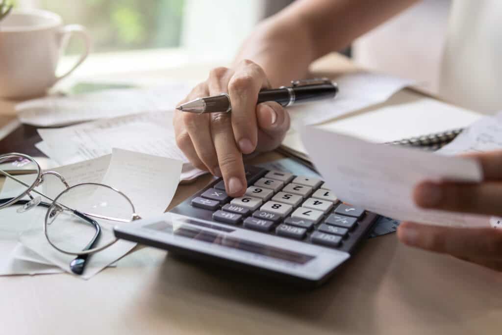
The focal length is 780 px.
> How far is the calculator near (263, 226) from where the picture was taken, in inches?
~17.1 in
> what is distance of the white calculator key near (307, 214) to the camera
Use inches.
~17.6 in
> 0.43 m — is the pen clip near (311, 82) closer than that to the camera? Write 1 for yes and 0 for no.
0
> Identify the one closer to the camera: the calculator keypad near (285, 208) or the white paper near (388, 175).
the white paper
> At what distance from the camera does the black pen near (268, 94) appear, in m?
~0.556 m
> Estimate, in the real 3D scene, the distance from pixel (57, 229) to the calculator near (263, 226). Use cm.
~12.5 cm
